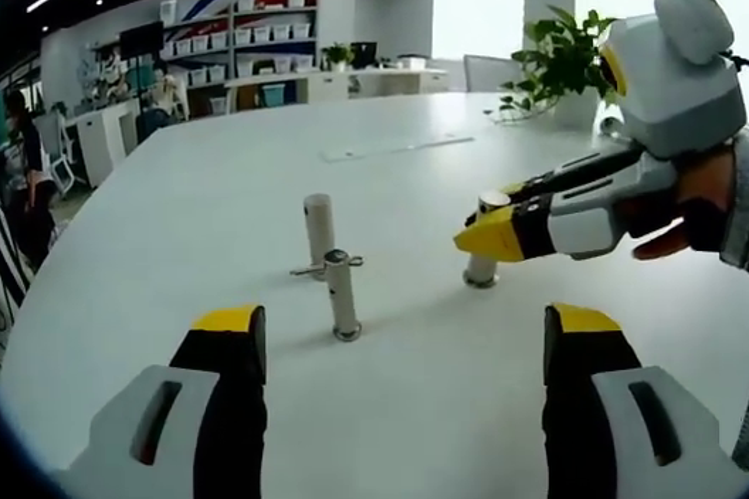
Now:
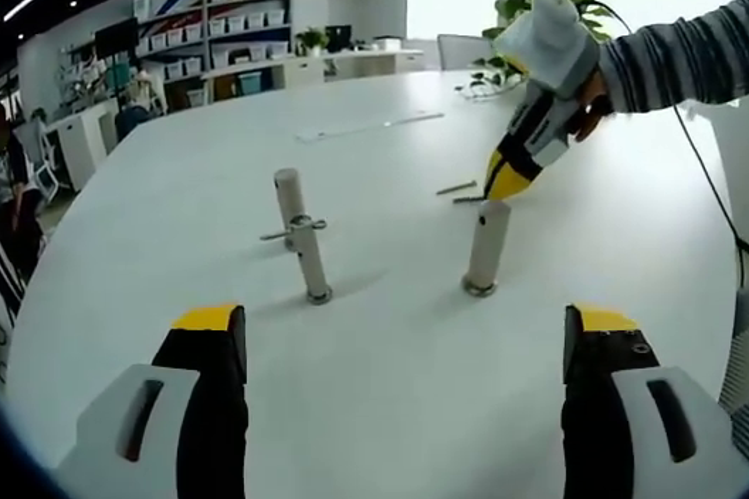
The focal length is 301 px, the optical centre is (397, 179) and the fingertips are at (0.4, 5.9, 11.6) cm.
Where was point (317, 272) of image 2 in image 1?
[348, 310]
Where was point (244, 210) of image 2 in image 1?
[268, 228]
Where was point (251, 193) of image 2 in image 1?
[276, 211]
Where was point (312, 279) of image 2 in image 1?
[342, 317]
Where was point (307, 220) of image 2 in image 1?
[342, 256]
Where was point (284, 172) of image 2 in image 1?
[314, 197]
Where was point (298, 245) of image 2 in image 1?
[331, 282]
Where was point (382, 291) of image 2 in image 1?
[414, 329]
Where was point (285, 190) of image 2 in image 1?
[315, 217]
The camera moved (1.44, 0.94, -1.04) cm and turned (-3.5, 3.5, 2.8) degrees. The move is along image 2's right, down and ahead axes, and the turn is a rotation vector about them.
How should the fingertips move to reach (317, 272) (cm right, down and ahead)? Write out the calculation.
Same point in image 1: (348, 310)
Lens distortion: too large to triangulate
Depth ≈ 17.7 cm
Right of the camera ≈ -5.0 cm
Down from the camera ≈ 5.9 cm
Offset = (right, down, depth) - fingertips = (-5.0, 5.9, 17.7) - (0.4, 5.9, 11.6) = (-5.4, 0.0, 6.1) cm
Between the fingers? no
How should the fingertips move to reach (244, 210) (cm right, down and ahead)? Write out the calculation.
Same point in image 1: (268, 228)
Lens distortion: too large to triangulate
Depth ≈ 28.5 cm
Right of the camera ≈ -16.0 cm
Down from the camera ≈ 3.3 cm
Offset = (right, down, depth) - fingertips = (-16.0, 3.3, 28.5) - (0.4, 5.9, 11.6) = (-16.4, -2.6, 16.9) cm
Between the fingers? no
